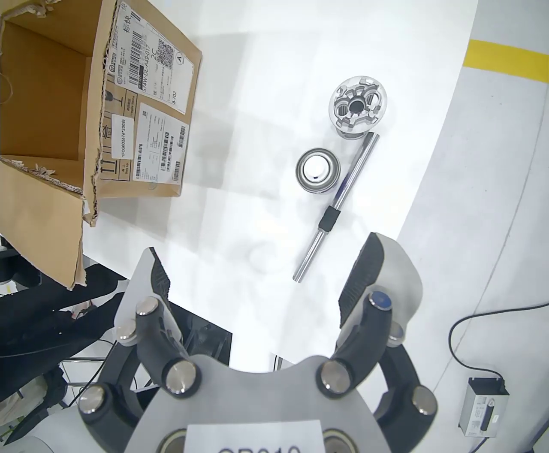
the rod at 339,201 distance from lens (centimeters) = 27.7
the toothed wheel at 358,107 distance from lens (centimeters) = 21.5
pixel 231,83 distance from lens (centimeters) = 31.8
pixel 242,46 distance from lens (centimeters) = 30.0
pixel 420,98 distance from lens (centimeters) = 23.7
